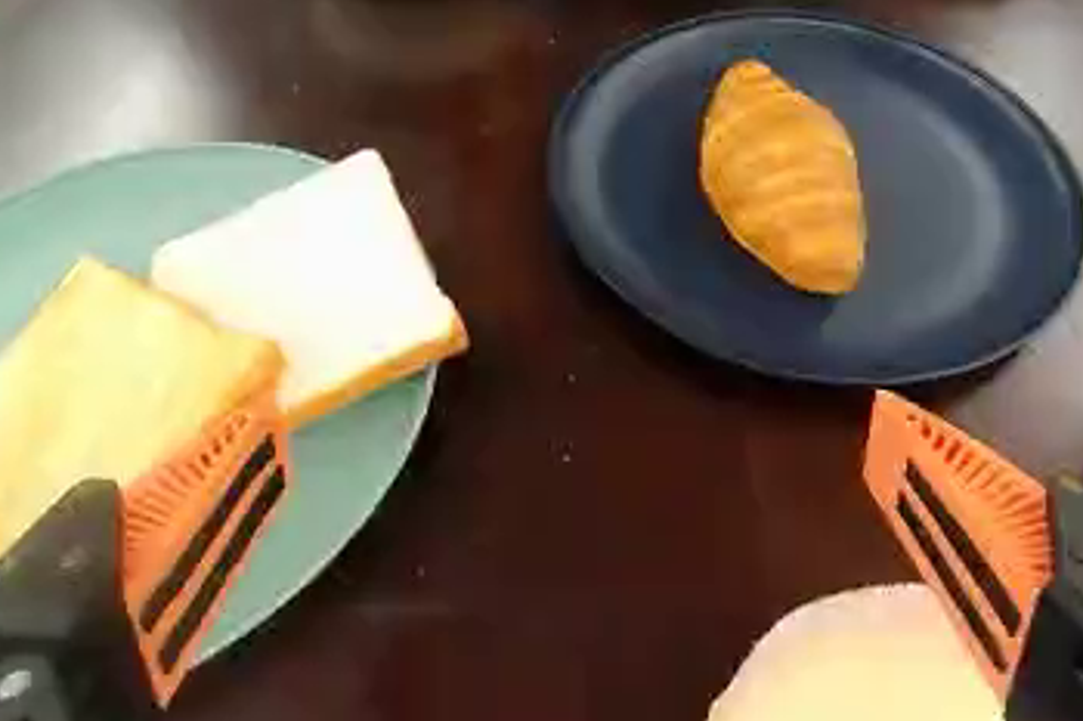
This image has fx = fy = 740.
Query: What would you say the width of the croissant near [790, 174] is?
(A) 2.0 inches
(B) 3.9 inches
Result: (B) 3.9 inches
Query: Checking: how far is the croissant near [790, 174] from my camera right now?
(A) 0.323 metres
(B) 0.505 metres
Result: (A) 0.323 metres
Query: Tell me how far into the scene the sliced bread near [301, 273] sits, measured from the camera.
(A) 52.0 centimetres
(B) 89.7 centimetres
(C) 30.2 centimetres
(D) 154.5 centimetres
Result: (C) 30.2 centimetres
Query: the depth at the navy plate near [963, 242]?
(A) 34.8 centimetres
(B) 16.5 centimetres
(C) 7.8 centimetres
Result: (A) 34.8 centimetres
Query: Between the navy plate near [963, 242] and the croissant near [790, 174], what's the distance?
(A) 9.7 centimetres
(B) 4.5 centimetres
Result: (A) 9.7 centimetres
